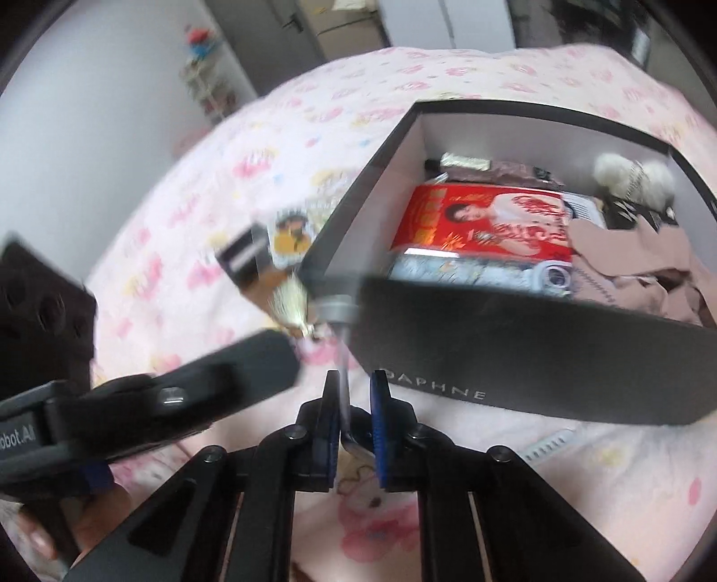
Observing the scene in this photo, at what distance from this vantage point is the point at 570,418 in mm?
122

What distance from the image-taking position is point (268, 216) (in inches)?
13.38

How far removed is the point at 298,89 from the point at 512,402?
1.031 metres

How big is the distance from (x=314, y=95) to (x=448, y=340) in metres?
0.840

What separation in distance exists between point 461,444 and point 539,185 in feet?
0.775

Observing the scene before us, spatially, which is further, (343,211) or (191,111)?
(191,111)

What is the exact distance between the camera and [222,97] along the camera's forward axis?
168.5 centimetres

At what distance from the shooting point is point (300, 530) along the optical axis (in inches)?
5.31

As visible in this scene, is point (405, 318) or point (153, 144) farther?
point (153, 144)

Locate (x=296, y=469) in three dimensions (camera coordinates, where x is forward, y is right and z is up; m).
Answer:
(0.069, -0.017, -0.047)

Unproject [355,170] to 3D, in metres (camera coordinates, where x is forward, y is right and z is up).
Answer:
(0.335, 0.001, 0.181)

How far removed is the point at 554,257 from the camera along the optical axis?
141 millimetres

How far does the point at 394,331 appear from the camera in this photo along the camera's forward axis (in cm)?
12.4

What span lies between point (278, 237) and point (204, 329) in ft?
0.435

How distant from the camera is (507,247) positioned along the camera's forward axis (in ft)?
0.533

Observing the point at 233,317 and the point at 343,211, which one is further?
the point at 233,317

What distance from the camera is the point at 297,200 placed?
33.9 cm

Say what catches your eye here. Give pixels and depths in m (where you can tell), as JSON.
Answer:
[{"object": "red packet", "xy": [484, 224], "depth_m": 0.181}, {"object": "black open box", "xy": [516, 358], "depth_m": 0.102}, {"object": "white pom-pom", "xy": [632, 175]}, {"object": "picture card", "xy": [291, 233], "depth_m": 0.298}]
